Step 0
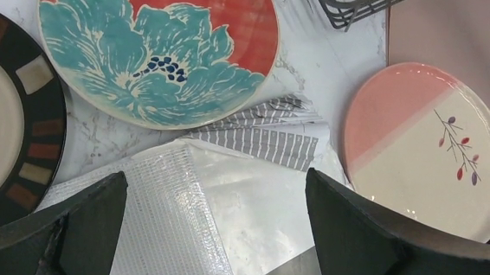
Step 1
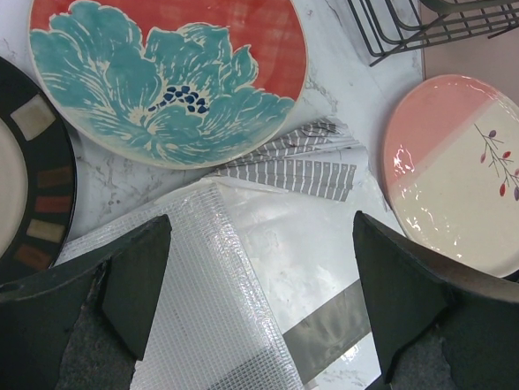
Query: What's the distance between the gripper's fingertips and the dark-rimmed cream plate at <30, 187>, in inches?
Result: 7.2 inches
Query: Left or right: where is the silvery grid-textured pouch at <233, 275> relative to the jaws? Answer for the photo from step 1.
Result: left
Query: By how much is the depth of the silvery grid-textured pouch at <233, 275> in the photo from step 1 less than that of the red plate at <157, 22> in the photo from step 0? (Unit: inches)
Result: 2.2 inches
